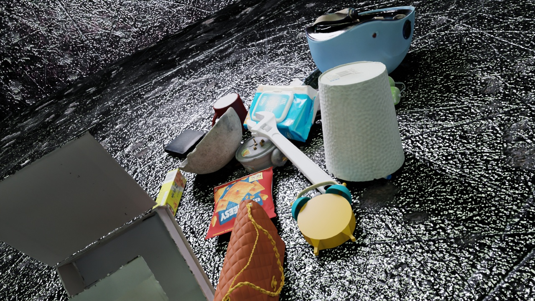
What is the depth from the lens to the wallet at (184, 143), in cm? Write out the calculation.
Edge pixels: (164, 150), (205, 133)
Physical span across the view ≈ 11.8 cm
Span in the image = √((205 − 164)² + (150 − 133)²) = 44 px
Focal length ≈ 380 px
Distance = focal length × physical span ÷ span in the image = 380 × 11.8 ÷ 44 = 101.9 cm
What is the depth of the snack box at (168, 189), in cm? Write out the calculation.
Edge pixels: (178, 168), (162, 205)
Physical span across the view ≈ 8.5 cm
Span in the image = √((178 − 162)² + (205 − 168)²) = 40 px
Distance = focal length × physical span ÷ span in the image = 380 × 8.5 ÷ 40 = 80.8 cm
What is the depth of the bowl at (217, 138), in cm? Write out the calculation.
Edge pixels: (234, 109), (182, 170)
Physical span across the view ≈ 17.9 cm
Span in the image = √((234 − 182)² + (170 − 109)²) = 80 px
Distance = focal length × physical span ÷ span in the image = 380 × 17.9 ÷ 80 = 85.0 cm
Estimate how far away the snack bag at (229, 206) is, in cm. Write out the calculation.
Edge pixels: (205, 238), (276, 214)
Physical span across the view ≈ 13.8 cm
Span in the image = √((276 − 205)² + (238 − 214)²) = 75 px
Distance = focal length × physical span ÷ span in the image = 380 × 13.8 ÷ 75 = 69.9 cm
